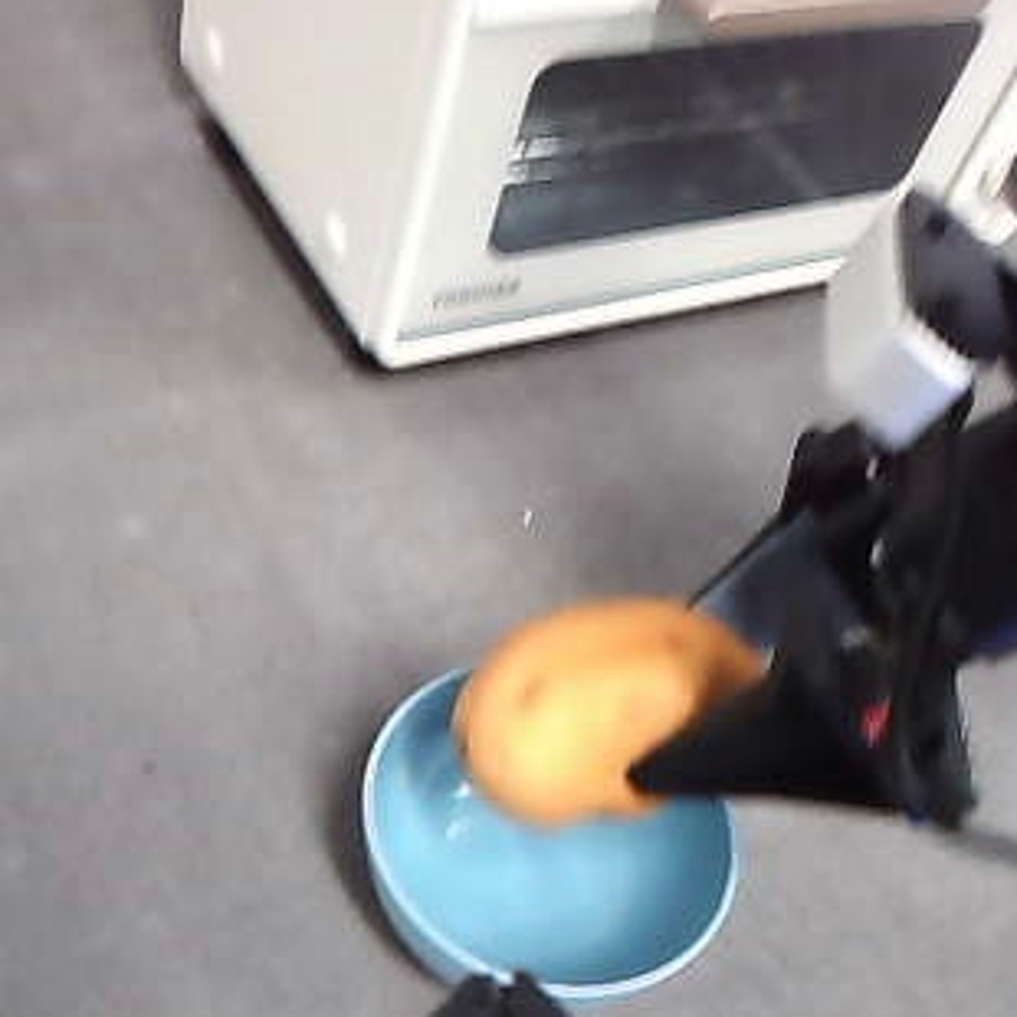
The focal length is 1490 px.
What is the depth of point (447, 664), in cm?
55.5
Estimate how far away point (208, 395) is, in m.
0.603
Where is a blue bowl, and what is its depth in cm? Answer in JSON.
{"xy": [598, 903], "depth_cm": 49.5}
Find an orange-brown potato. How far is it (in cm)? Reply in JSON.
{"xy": [585, 687], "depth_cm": 42.5}
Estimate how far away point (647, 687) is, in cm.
42.6
